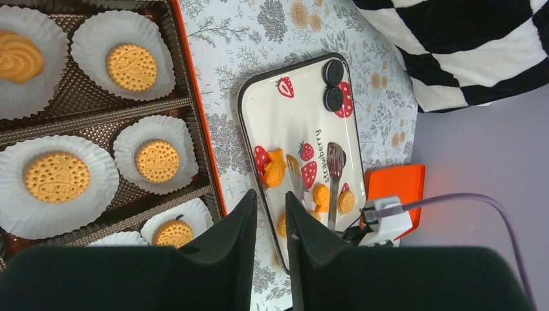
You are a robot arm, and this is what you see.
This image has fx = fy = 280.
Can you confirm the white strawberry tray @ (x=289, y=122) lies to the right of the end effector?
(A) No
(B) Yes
(B) Yes
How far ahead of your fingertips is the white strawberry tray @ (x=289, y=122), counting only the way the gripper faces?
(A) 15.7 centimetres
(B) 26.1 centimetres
(B) 26.1 centimetres
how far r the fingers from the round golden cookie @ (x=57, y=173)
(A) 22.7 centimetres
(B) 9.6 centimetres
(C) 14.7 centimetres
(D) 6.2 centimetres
(A) 22.7 centimetres
